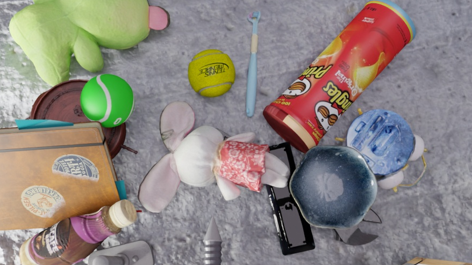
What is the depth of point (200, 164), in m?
0.607
